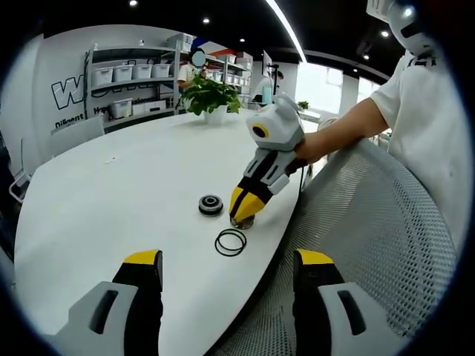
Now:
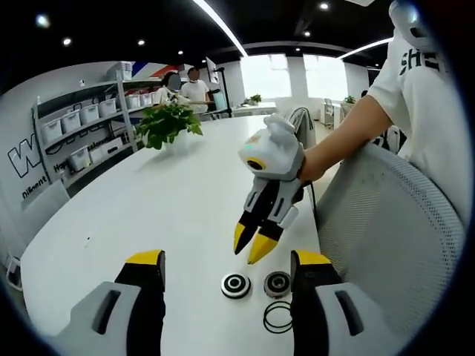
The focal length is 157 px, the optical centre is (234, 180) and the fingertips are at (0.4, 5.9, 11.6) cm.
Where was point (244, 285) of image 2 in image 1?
[218, 204]
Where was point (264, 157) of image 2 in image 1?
[268, 125]
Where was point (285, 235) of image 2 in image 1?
[272, 202]
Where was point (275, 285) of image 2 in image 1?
[243, 223]
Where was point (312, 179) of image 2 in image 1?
[308, 159]
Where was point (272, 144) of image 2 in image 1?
[277, 116]
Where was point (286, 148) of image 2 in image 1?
[288, 121]
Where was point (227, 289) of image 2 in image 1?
[203, 203]
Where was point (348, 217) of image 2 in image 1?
[328, 198]
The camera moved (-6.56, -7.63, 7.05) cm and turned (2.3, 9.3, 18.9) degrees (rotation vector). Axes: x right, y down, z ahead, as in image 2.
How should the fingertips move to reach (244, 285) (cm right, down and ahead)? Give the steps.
In image 1: (218, 204)
Lens distortion: too large to triangulate
Estimated depth ≈ 18.7 cm
Right of the camera ≈ 1.4 cm
Down from the camera ≈ 14.9 cm
Offset = (right, down, depth) − fingertips = (1.4, 14.9, 18.7) − (0.4, 5.9, 11.6) = (1.0, 9.0, 7.1) cm
Between the fingers? no
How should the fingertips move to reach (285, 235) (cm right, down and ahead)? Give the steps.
In image 1: (272, 202)
Lens distortion: too large to triangulate
Estimated depth ≈ 27.9 cm
Right of the camera ≈ 9.8 cm
Down from the camera ≈ 10.6 cm
Offset = (right, down, depth) − fingertips = (9.8, 10.6, 27.9) − (0.4, 5.9, 11.6) = (9.4, 4.7, 16.3) cm
Between the fingers? no
